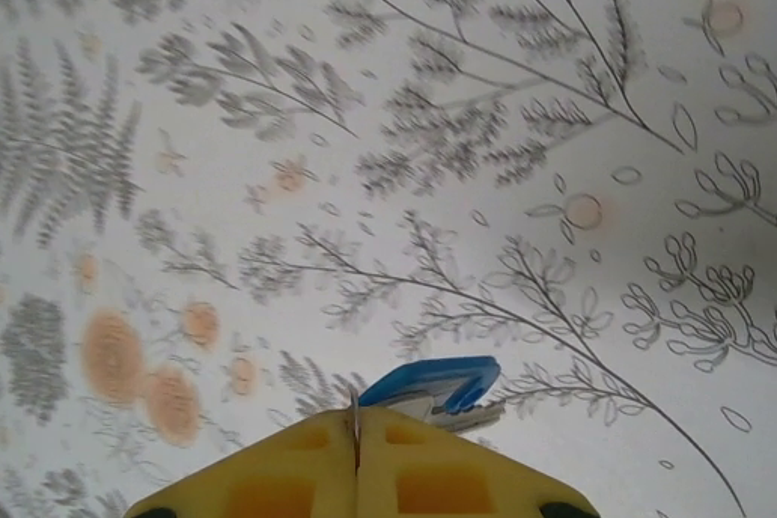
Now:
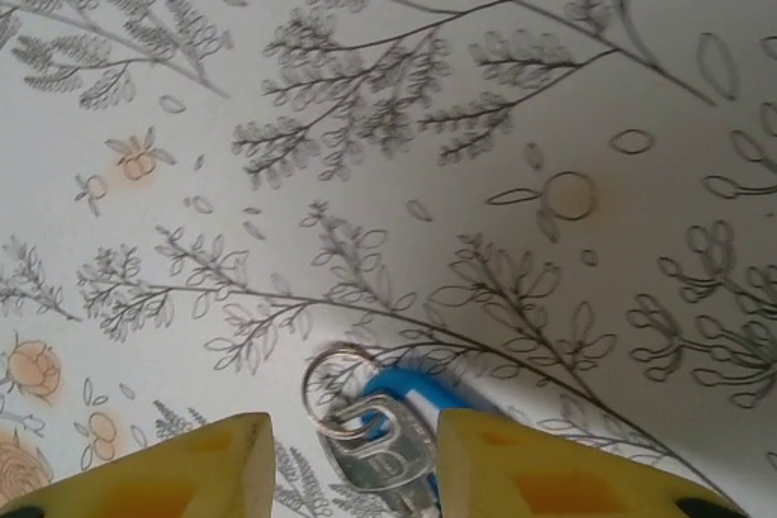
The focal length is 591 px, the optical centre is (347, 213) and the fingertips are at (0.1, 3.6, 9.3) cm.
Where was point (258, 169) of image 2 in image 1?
[372, 185]
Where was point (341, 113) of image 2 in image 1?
[431, 149]
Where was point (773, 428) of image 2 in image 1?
[726, 388]
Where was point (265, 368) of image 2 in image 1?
[363, 328]
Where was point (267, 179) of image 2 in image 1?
[378, 193]
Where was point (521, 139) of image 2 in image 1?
[552, 171]
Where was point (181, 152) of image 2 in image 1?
[321, 172]
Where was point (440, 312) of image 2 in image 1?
[490, 291]
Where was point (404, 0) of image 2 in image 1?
[478, 77]
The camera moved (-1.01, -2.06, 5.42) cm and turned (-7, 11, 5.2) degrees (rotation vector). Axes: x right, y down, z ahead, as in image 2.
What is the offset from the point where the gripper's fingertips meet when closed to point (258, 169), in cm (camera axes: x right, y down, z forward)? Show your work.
Match in image 1: (372, 185)
Lens distortion: small
Without the rotation = (372, 185) rotated by (7, -11, -5.2) degrees = (251, 114)
Disparity in y = 114 − 169 = -55 px
Pixels from centre = 114 − 213 = -99 px
Depth = (focal length × move down − pixels from centre × move ahead) ÷ disparity = (591 × (-2.06) − (-99) × 5.42) ÷ (-55) = (-1217.46 − (-536.58)) ÷ (-55) = -680.88 ÷ (-55) = 12.4 cm
Right of the camera = (x − centre x) × depth ÷ focal length = (258 − 347) × 12.4 ÷ 591 = -1.9 cm
Down from the camera = (y − centre y) × depth ÷ focal length = (169 − 213) × 12.4 ÷ 591 = -0.9 cm
From the fingertips = (right, down, depth) − fingertips = (-1.9, -0.9, 12.4) − (0.1, 3.6, 9.3) = (-2.0, -4.5, 3.1) cm
Between the fingers? no
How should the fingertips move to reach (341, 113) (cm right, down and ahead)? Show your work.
Match in image 1: (431, 149)
Lens distortion: small
Without the rotation = (431, 149) rotated by (7, -11, -5.2) degrees = (308, 73)
Disparity in y = 73 − 113 = -40 px
Pixels from centre = 73 − 213 = -140 px
Depth = (focal length × move down − pixels from centre × move ahead) ÷ disparity = (591 × (-2.06) − (-140) × 5.42) ÷ (-40) = (-1217.46 − (-758.8)) ÷ (-40) = -458.66 ÷ (-40) = 11.5 cm
Right of the camera = (x − centre x) × depth ÷ focal length = (341 − 347) × 11.5 ÷ 591 = -0.1 cm
Down from the camera = (y − centre y) × depth ÷ focal length = (113 − 213) × 11.5 ÷ 591 = -1.9 cm
From the fingertips = (right, down, depth) − fingertips = (-0.1, -1.9, 11.5) − (0.1, 3.6, 9.3) = (-0.2, -5.5, 2.2) cm
Between the fingers? no
